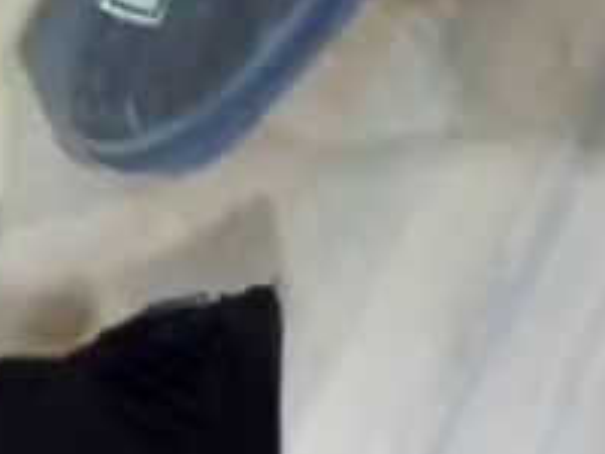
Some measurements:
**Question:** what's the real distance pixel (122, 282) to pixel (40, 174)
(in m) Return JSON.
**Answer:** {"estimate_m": 0.046}

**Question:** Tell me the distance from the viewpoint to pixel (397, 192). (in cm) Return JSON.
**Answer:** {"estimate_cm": 42.7}

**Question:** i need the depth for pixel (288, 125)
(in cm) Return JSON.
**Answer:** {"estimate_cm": 40.2}

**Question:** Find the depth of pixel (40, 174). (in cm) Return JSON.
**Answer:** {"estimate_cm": 35.6}

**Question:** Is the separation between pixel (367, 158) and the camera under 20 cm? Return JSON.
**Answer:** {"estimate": false}

